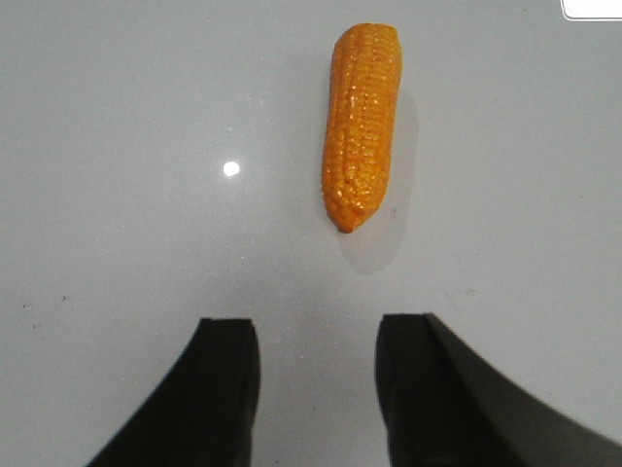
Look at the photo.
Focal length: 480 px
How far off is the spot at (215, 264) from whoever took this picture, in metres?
0.282 m

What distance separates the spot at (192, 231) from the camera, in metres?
0.292 m

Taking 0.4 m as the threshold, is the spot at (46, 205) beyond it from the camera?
No

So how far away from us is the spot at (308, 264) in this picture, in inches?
11.0 in

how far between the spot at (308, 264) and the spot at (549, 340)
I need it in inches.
5.3 in

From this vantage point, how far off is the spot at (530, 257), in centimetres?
27.1 cm

